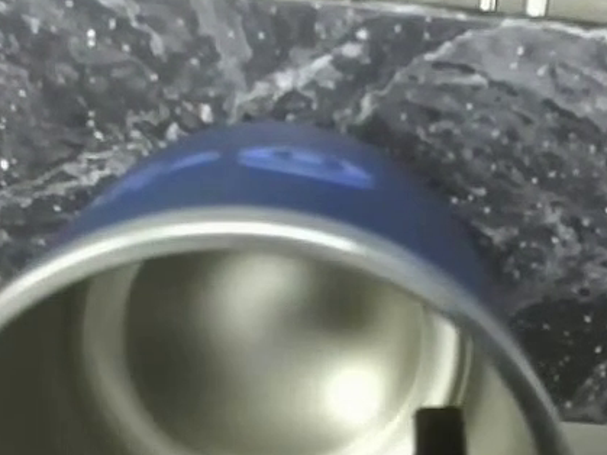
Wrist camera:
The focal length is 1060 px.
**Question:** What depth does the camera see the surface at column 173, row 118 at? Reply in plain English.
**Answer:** It's 21.7 centimetres away.

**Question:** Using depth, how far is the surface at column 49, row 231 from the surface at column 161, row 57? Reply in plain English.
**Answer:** Close to 4.3 centimetres.

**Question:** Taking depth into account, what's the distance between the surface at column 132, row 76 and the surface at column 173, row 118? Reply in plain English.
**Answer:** I get 1.1 centimetres.

